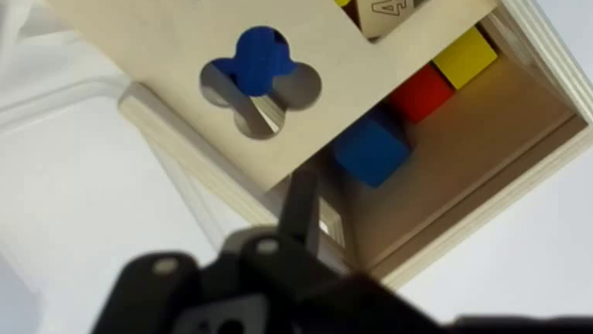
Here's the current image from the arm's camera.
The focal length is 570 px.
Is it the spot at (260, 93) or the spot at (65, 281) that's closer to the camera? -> The spot at (260, 93).
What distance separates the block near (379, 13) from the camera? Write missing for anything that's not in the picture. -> 11.3 inches.
